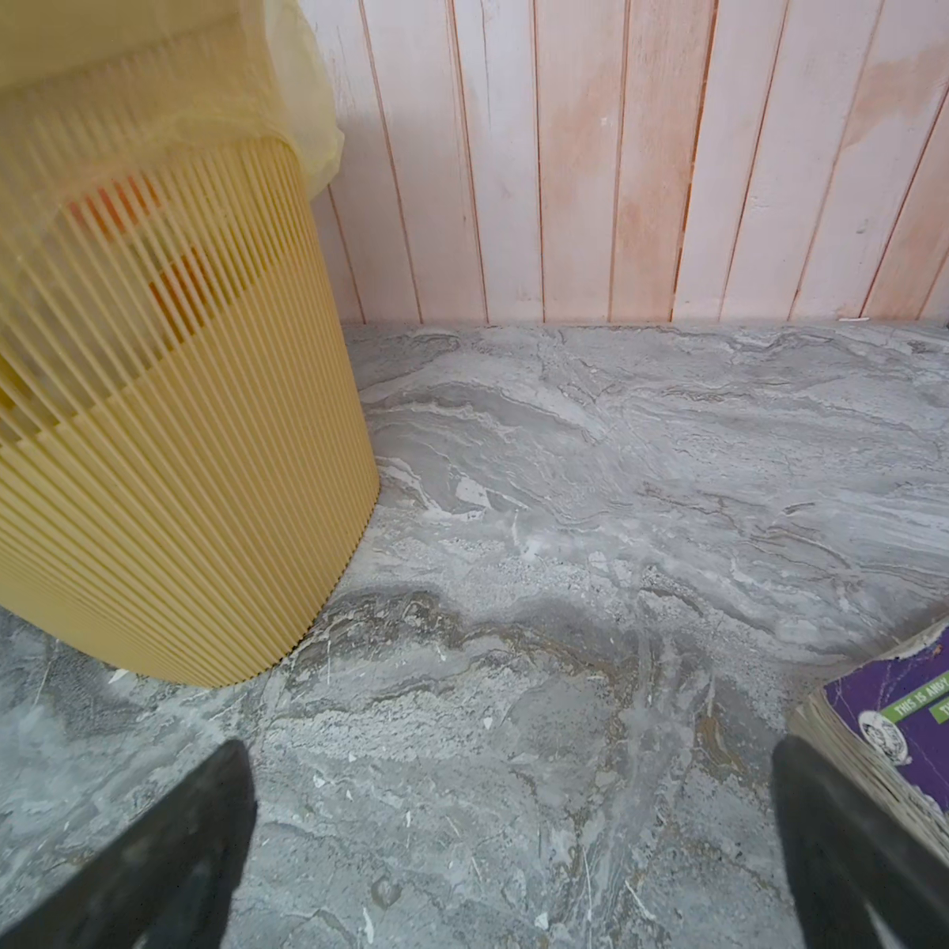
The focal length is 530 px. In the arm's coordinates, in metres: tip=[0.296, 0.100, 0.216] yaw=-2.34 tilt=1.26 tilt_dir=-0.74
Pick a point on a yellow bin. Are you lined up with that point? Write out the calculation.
Yellow bin: pixel (48, 195)
Spot straight below the gripper: (553, 930)
Gap right in the image ≈ -0.124 m
Gap up in the image ≈ 0.130 m
Image right, in the arm's axes = (cos(yaw), sin(yaw)) = (cos(-2.34), sin(-2.34)) = (-0.696, -0.718)
Image up, in the arm's axes = (-sin(yaw), cos(yaw)) = (0.718, -0.696)
Move = gap right × image right + gap up × image up = -0.124 × (-0.696, -0.718) + 0.130 × (0.718, -0.696) = (0.180, -0.001) m
Target = tip + move = (0.296, 0.100) + (0.180, -0.001) = (0.476, 0.099) m
Length of the move = √(0.180² + (-0.001)²) = 0.180 m
Lined up (within 0.02 m)? 0.180 ≥ 0.02, so no
